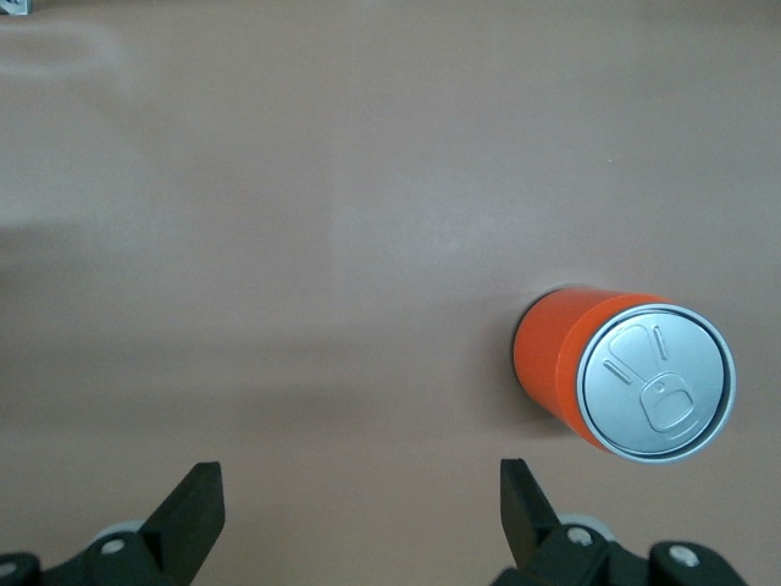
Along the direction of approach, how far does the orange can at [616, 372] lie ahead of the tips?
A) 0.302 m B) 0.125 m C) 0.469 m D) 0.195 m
A

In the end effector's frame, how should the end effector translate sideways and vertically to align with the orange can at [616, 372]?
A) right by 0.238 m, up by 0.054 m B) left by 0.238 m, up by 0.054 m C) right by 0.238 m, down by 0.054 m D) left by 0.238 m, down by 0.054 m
C

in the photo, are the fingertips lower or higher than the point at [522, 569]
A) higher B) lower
A

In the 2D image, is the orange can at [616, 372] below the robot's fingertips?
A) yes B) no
B

